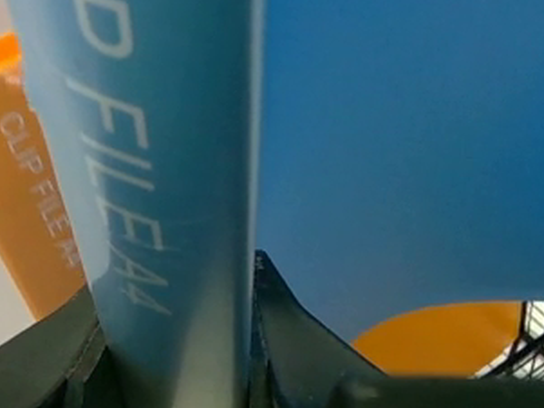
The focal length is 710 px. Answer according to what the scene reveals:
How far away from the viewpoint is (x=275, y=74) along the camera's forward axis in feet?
0.593

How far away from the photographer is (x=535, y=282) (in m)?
0.290

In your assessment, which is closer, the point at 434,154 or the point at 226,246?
the point at 226,246

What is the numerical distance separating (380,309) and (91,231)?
20.7 centimetres

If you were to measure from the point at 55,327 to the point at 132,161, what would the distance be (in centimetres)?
3.9

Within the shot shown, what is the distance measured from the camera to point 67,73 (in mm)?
64

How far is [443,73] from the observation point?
0.193 m

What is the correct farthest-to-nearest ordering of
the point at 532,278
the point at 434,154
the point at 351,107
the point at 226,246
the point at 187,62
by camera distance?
the point at 532,278 > the point at 434,154 > the point at 351,107 > the point at 226,246 > the point at 187,62

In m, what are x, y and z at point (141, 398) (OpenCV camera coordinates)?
(-0.020, 0.029, 0.106)

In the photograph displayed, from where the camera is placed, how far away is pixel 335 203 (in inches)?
8.74

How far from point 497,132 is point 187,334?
14.9 centimetres

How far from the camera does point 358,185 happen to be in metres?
0.219

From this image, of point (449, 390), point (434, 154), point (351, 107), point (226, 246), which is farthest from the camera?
point (434, 154)

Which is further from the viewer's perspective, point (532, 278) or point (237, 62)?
point (532, 278)

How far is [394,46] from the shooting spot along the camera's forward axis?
0.183 m

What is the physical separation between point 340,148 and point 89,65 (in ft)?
0.484

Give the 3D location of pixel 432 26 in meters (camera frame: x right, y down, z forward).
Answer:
(0.040, -0.045, 0.180)

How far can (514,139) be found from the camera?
0.716 ft

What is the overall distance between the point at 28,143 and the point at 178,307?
0.078 metres

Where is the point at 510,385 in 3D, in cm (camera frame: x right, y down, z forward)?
(1.1, 0.9, 3.5)

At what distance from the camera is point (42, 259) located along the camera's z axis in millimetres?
167
